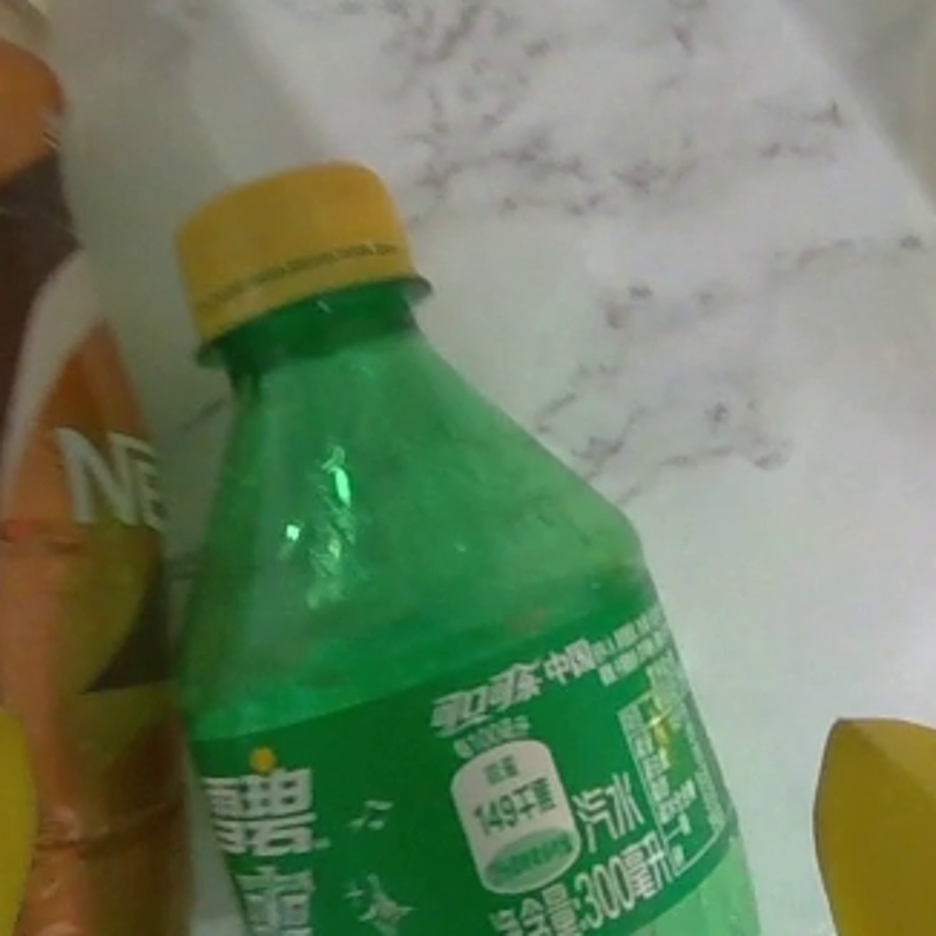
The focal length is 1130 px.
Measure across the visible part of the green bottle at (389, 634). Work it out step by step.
Real size ≈ 5.5 cm
Opposite edges: (185, 696), (644, 558)
Size in the image = sqrt((644 - 185)^2 + (696 - 558)^2) = 479 px
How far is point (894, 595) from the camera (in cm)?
16.7
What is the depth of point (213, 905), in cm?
17.4
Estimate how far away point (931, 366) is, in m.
0.170
